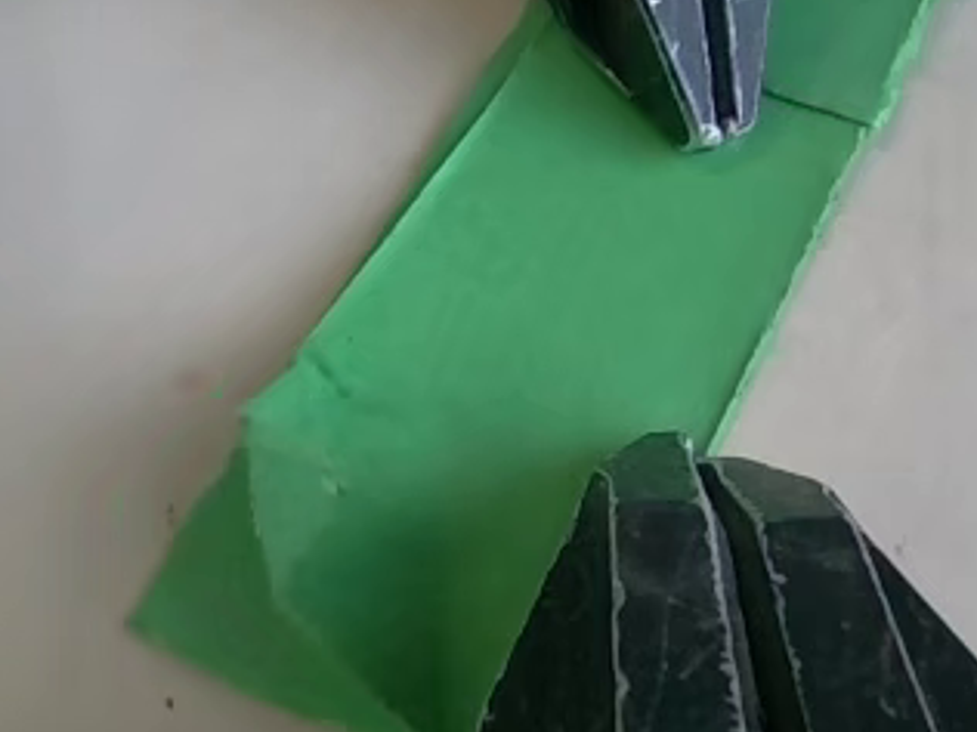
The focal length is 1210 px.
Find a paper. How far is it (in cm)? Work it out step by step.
Location: (573, 294)
Endpoints: (456, 132), (764, 339)
Span in the image = sqrt((764 - 456)**2 + (339 - 132)**2) = 371 px
Real span ~ 3.8 cm
Distance = focal length * real span / span in the image = 1210 * 3.8 / 371 = 12.4 cm
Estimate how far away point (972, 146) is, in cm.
12.0
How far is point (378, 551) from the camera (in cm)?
10.3
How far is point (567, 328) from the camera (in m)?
0.11
